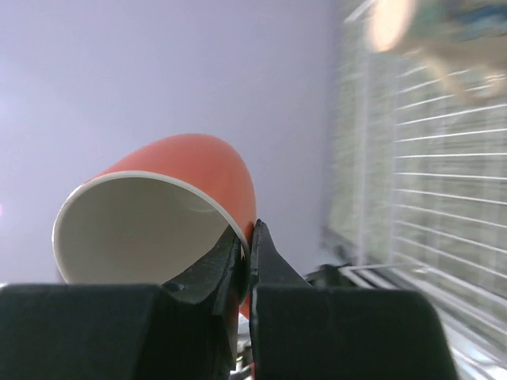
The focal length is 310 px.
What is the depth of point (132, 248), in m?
0.16
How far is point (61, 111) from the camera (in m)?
0.73
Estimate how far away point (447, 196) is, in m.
0.47
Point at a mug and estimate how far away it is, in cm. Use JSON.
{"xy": [152, 214], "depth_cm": 17.5}
